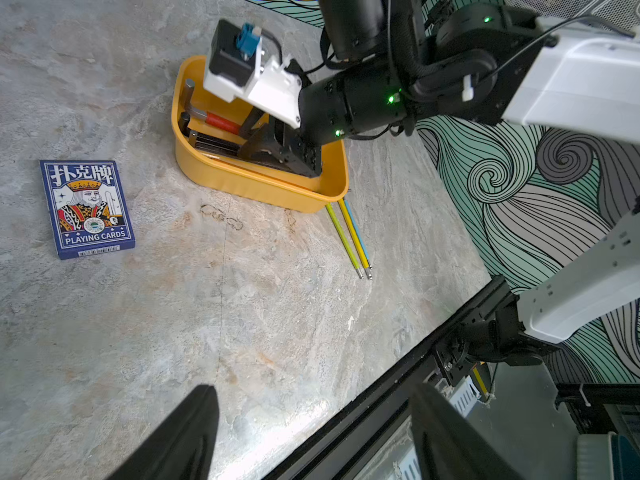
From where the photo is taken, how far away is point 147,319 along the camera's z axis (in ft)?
0.863

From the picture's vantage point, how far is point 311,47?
60.9 centimetres

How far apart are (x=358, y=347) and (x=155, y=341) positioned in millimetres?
258

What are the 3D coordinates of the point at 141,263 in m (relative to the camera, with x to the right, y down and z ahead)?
(-0.187, 0.023, 0.277)

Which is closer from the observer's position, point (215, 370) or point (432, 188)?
point (215, 370)

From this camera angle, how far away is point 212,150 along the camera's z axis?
1.193ft

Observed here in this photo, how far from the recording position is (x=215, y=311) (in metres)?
0.300

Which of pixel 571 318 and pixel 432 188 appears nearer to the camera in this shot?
pixel 571 318

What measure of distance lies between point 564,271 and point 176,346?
0.493 metres

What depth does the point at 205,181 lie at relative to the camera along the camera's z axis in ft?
1.107

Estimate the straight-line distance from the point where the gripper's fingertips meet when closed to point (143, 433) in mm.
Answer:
233

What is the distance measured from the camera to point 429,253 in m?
0.572

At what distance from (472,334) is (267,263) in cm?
39.6

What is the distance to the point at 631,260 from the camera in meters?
0.293

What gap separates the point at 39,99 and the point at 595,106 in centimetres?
52.2

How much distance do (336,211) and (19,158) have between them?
14.99 inches

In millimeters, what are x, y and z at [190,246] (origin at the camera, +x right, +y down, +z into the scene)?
(-151, 8, 310)

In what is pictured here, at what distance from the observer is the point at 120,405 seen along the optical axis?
0.755ft

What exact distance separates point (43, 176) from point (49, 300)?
108mm

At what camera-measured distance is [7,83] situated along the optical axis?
269 millimetres

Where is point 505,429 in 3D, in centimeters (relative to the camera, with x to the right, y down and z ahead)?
(34.8, 33.4, 50.7)

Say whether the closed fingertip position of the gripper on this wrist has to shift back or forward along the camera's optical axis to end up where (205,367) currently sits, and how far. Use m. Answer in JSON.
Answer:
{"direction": "forward", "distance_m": 0.180}

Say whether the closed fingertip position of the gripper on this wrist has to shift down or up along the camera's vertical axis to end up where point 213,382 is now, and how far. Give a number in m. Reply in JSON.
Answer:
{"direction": "down", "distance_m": 0.087}

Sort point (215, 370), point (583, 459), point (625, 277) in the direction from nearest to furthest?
1. point (215, 370)
2. point (625, 277)
3. point (583, 459)

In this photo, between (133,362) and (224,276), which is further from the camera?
(224,276)

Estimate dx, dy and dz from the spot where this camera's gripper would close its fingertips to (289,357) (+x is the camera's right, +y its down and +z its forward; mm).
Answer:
(-37, 84, 233)

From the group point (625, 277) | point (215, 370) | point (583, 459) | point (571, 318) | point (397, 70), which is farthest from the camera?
point (583, 459)
